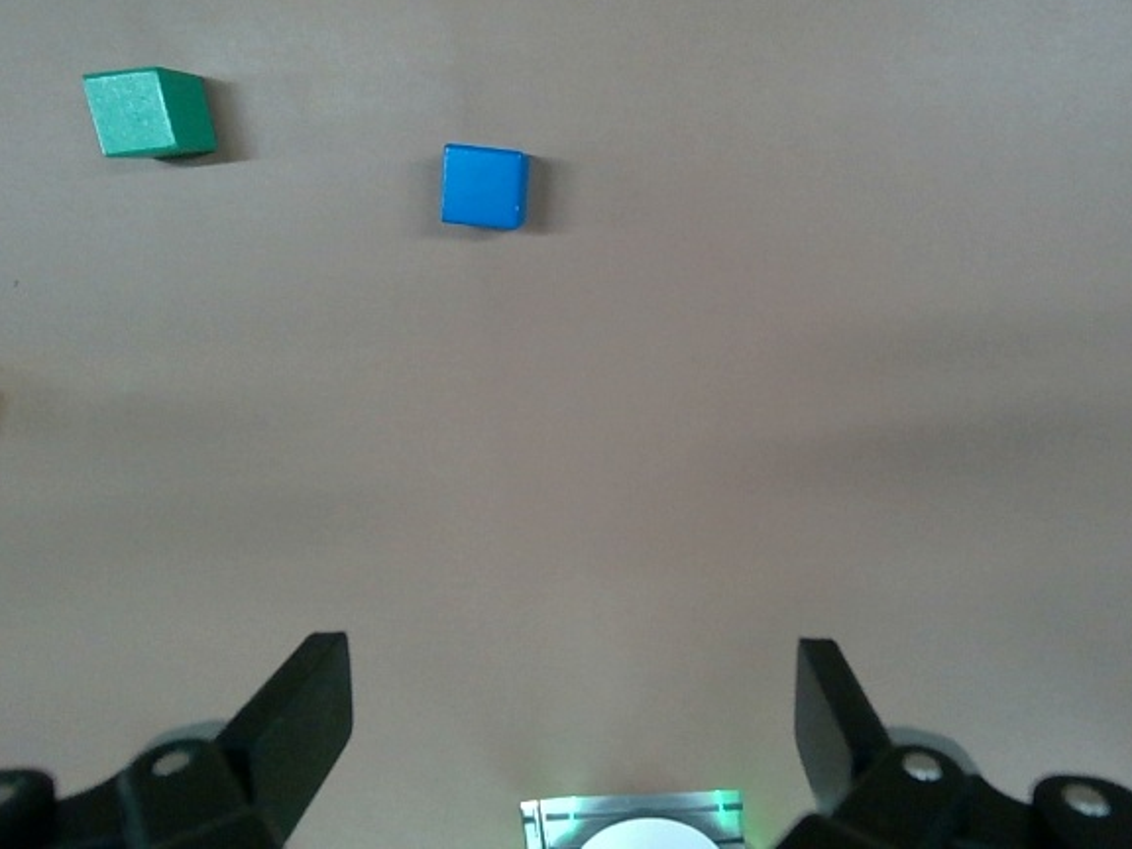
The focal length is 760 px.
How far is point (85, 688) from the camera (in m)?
0.628
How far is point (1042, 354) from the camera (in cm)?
56.2
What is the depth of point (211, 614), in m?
0.612
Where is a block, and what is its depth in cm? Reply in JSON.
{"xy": [148, 113], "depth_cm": 46.3}
